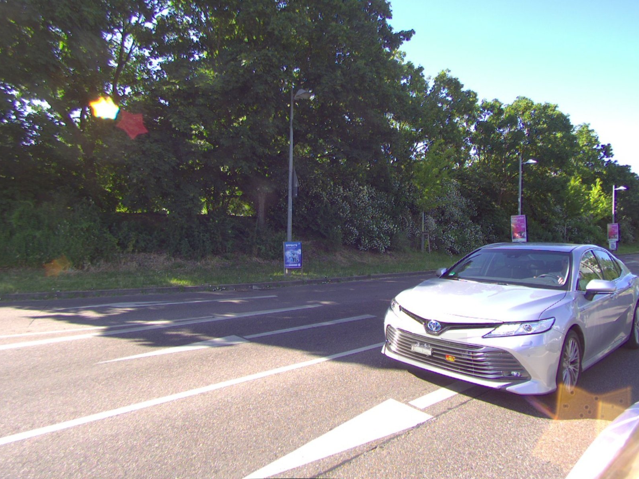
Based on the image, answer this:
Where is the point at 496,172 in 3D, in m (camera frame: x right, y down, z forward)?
(14.82, -5.47, 34.24)

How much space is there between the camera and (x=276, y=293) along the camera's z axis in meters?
10.5

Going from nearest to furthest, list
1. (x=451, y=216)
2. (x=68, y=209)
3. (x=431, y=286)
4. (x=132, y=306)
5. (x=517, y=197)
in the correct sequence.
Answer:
(x=431, y=286) → (x=132, y=306) → (x=68, y=209) → (x=451, y=216) → (x=517, y=197)

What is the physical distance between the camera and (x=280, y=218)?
61.2 feet

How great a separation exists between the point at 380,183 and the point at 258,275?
1336 centimetres

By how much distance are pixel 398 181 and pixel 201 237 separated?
14.9 m

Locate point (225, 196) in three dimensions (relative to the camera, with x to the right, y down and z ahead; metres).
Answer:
(-4.86, -2.13, 20.24)

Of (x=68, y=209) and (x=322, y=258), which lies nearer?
(x=68, y=209)

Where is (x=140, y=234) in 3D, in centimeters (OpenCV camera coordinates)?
(-621, -18, 1344)

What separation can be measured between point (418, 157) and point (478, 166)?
502 inches

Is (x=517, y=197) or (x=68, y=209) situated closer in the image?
(x=68, y=209)

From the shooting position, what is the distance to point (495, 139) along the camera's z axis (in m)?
29.3

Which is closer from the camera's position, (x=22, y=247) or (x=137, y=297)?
(x=137, y=297)

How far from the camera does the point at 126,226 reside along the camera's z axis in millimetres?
13366

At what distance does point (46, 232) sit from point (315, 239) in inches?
446

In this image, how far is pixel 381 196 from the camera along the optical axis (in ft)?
77.7

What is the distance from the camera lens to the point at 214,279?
1170 cm

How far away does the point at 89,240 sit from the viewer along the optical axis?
12068 millimetres

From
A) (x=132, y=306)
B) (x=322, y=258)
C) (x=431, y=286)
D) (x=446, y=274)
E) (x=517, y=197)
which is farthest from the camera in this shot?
(x=517, y=197)

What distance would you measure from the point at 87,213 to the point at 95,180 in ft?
18.1

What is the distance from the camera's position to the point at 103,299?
8907mm

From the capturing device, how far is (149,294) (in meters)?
9.85

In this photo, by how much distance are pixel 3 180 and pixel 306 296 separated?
1209 centimetres
